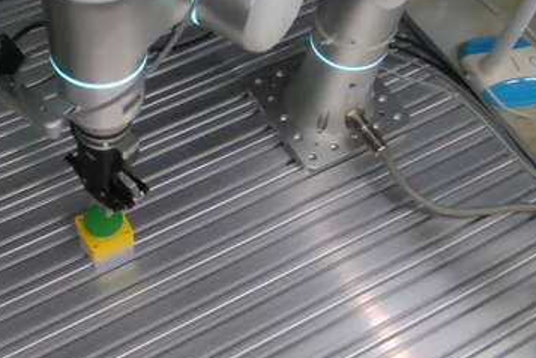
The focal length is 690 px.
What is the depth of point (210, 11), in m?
0.67
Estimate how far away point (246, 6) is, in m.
0.65
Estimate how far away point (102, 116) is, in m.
0.73
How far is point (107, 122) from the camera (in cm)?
74.4
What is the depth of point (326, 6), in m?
1.03
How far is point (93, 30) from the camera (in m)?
0.62
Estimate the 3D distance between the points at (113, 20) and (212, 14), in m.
0.11
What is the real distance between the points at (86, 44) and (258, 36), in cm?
16.5
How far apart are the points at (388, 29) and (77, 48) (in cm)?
56.7
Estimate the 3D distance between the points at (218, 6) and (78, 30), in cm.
13.7
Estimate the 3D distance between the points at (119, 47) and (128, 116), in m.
0.11
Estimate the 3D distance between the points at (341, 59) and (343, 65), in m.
0.01
